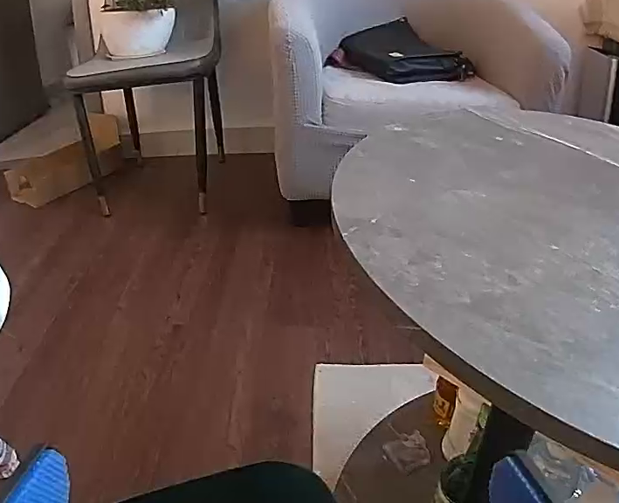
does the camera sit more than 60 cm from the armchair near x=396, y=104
yes

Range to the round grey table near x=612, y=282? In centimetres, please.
26 cm

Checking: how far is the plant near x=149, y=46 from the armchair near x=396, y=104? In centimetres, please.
72 cm

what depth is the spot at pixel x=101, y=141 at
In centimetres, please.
175 cm

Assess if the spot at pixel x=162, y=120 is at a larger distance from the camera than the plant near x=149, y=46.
yes

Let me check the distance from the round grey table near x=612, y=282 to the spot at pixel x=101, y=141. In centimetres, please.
177 cm

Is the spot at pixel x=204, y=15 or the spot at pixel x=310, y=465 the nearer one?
the spot at pixel x=310, y=465

